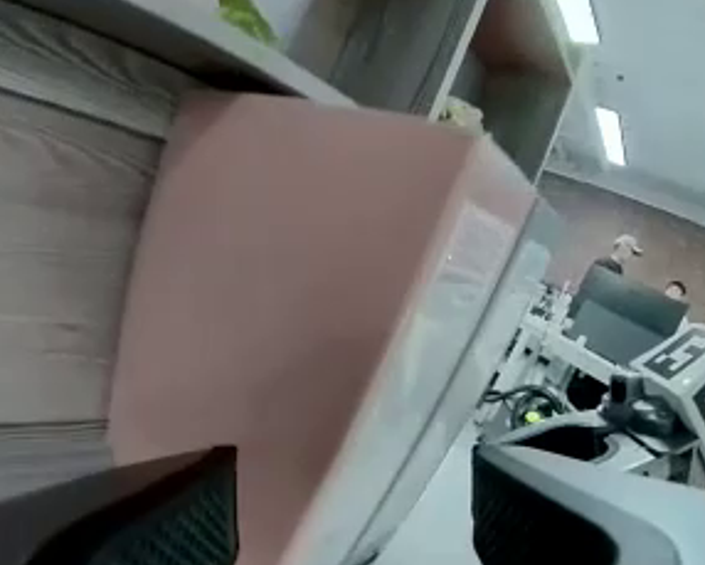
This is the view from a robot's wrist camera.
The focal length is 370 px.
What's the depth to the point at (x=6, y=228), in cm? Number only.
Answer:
20.8
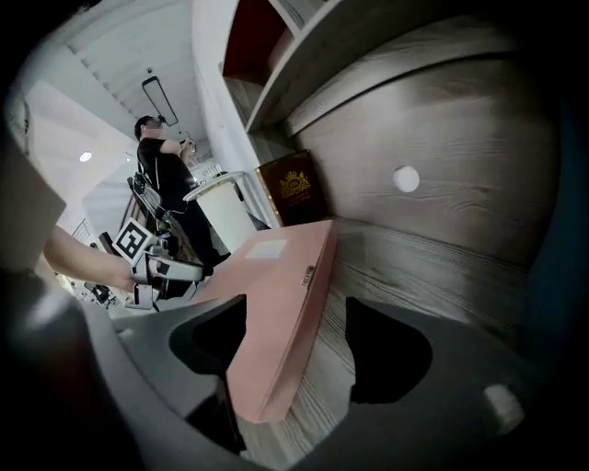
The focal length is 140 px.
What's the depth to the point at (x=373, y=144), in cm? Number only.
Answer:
21.5
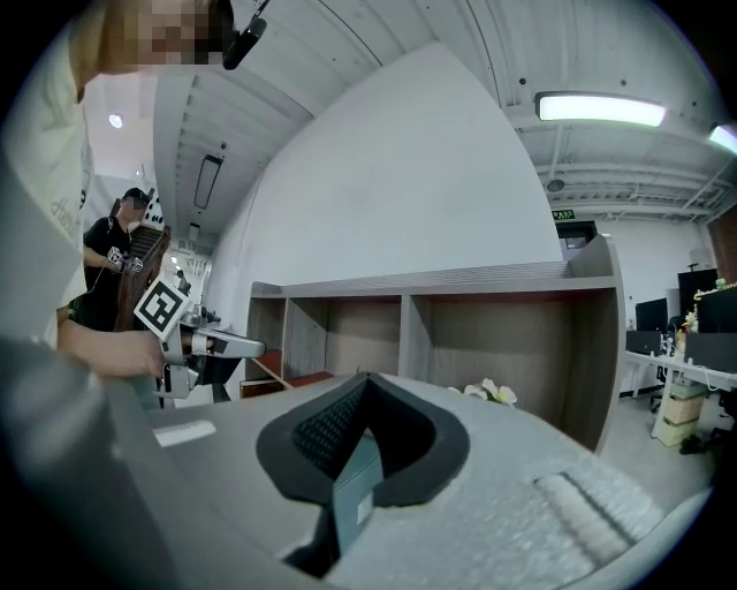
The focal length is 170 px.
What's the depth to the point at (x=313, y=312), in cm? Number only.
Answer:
45.8
